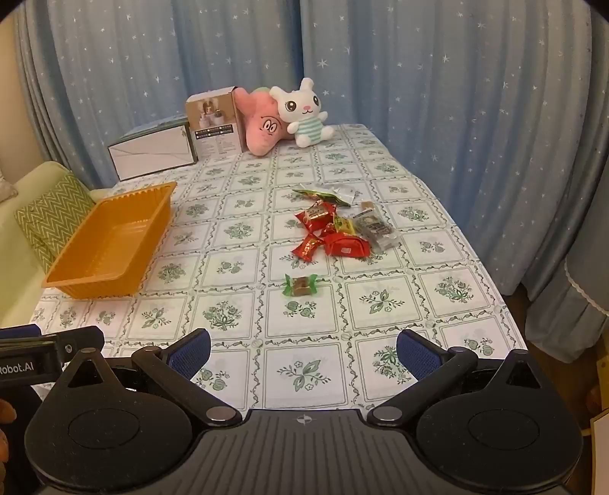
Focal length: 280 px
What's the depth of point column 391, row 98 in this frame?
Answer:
823 millimeters.
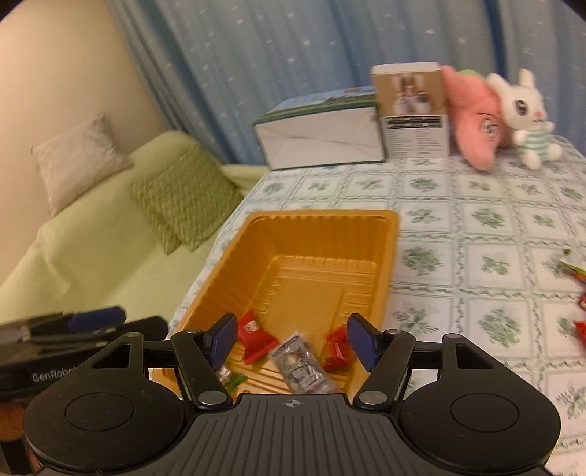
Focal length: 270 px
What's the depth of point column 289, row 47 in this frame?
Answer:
722 millimeters.
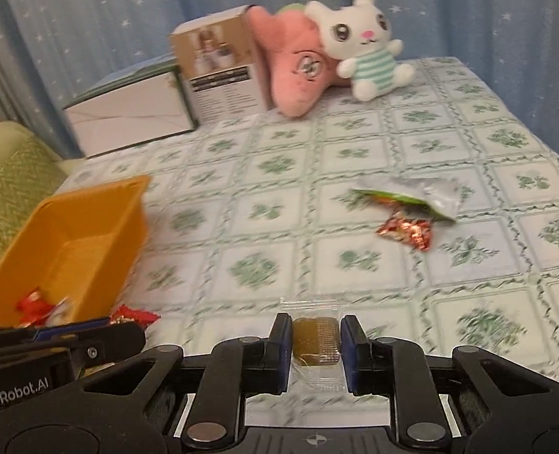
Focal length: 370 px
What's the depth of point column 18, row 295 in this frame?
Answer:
399 millimeters.
